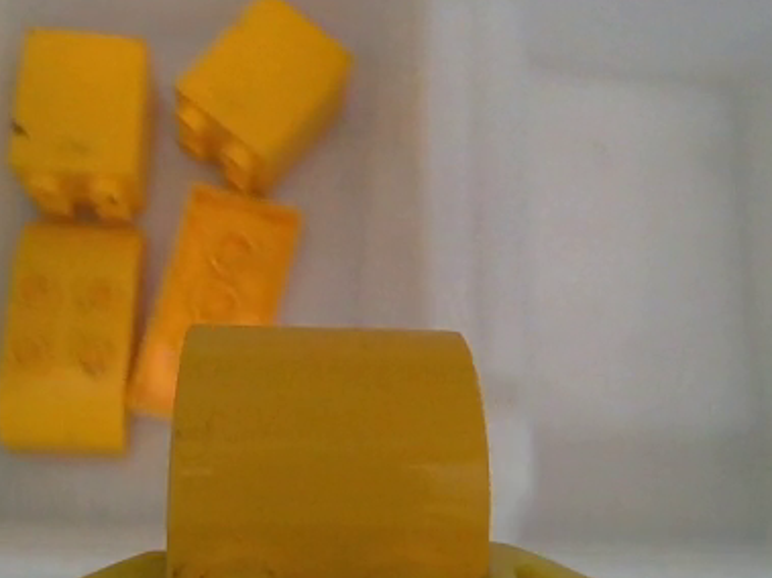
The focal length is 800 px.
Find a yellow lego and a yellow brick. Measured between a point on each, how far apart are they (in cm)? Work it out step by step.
Yellow lego: at (261, 94), depth ≈ 20.7 cm
Yellow brick: at (68, 340), depth ≈ 19.8 cm
Gap in the image plane ≈ 7.9 cm
Depth gap = 20.7 − 19.8 = 0.9 cm
Total distance = √(gap in the image plane² + depth gap²) = √(7.9² + 0.9²) = 8.0 cm
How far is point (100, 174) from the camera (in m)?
0.201
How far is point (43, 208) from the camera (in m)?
0.215
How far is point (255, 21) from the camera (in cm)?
21.1
